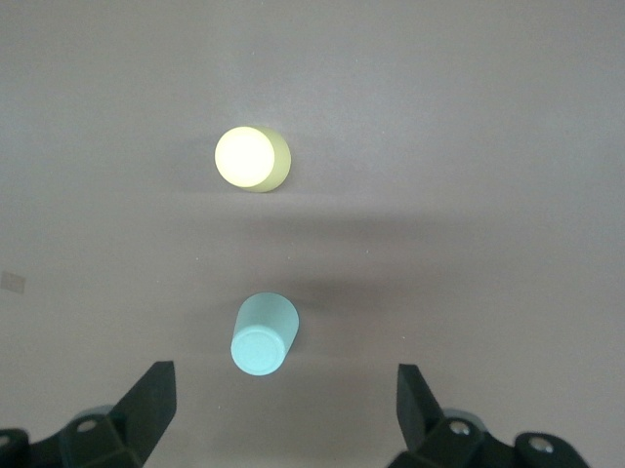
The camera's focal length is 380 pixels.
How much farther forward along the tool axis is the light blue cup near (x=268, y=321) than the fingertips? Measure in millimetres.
229 mm forward.
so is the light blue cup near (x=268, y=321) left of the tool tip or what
yes
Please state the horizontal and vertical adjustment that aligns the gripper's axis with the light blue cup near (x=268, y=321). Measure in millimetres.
36 mm left, 57 mm down.
